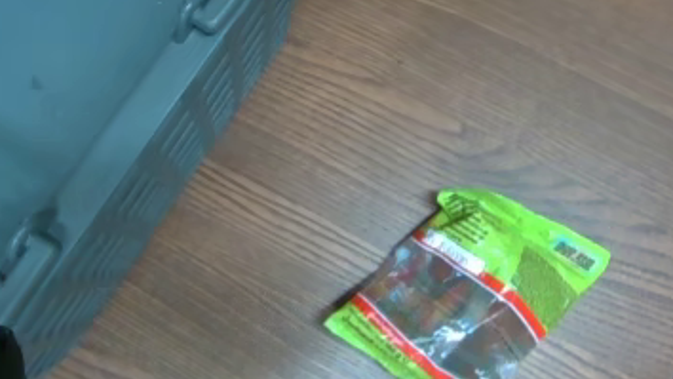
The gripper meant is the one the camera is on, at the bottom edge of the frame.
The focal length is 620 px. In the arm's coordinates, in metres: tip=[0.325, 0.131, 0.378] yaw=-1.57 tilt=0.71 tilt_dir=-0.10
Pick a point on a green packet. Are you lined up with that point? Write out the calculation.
Green packet: pixel (481, 279)
Where the gripper would land, going straight down: (295, 315)
Error right in the picture ~ 0.132 m
Error up in the picture ~ 0.027 m
Picture right, in the arm's axes = (cos(yaw), sin(yaw)) = (cos(-1.57), sin(-1.57)) = (0.001, -1.000)
Picture up, in the arm's axes = (-sin(yaw), cos(yaw)) = (1.000, 0.001)
Move = error right * picture right + error up * picture up = 0.132 * (0.001, -1.000) + 0.027 * (1.000, 0.001) = (0.027, -0.132) m
New position = tip + move = (0.325, 0.131) + (0.027, -0.132) = (0.352, -0.001) m
Distance to move = sqrt(0.027**2 + (-0.132)**2) = 0.135 m
Lined up (within 0.02 m)? 0.135 >= 0.02, so no
